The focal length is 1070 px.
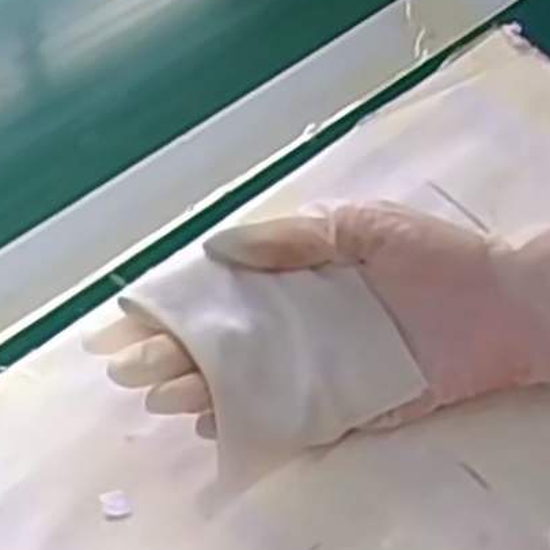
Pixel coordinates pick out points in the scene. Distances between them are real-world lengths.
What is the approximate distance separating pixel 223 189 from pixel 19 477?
16.6 cm

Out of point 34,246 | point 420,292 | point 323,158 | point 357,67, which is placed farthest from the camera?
point 357,67

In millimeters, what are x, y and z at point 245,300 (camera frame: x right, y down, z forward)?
(-11, 10, 409)

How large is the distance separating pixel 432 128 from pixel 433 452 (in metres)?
0.180

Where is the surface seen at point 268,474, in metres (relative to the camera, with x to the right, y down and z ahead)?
(-0.003, 0.078, 0.415)

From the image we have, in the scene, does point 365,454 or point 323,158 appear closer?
point 365,454

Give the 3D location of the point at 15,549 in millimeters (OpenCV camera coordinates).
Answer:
(-97, 103, 394)

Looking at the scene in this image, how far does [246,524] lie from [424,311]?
107 mm

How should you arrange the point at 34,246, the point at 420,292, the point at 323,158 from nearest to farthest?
1. the point at 420,292
2. the point at 34,246
3. the point at 323,158

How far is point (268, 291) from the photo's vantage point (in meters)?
0.420

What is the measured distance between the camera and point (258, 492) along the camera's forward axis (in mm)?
413

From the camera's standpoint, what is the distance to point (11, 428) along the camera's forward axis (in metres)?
0.424

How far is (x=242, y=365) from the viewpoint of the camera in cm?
39.1

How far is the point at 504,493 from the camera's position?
422 mm

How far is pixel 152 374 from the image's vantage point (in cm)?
37.3

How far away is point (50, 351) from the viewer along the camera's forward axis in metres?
0.440

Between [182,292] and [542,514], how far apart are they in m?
0.167

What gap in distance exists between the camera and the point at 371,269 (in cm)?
40.9

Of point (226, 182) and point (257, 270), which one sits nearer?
point (257, 270)

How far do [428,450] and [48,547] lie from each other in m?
0.154

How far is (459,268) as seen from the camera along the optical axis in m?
0.409

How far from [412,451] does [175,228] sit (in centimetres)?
14.8

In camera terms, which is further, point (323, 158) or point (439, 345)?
point (323, 158)
